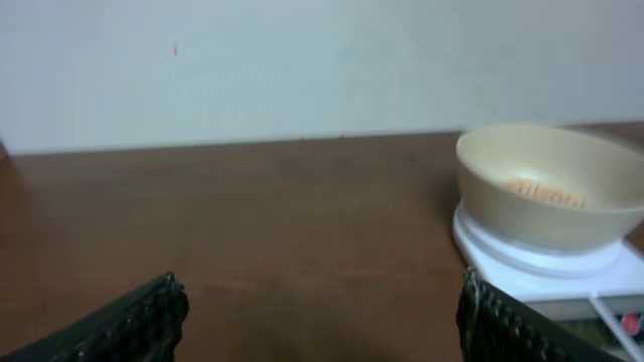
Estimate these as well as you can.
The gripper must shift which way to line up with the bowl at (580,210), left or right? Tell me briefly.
Right for the bowl.
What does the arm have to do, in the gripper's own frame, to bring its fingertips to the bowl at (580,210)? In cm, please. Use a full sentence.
The gripper should go 18.7 centimeters to the right, 5.1 centimeters down and 13.3 centimeters forward.
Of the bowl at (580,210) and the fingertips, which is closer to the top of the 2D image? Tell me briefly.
The bowl at (580,210) is nearer the top of the 2D image than the fingertips.
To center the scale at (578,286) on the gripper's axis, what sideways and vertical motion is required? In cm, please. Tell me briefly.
It's 21.4 centimeters to the right and 12.7 centimeters down.
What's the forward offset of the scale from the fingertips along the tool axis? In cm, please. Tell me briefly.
I'd say 13.6 centimeters.
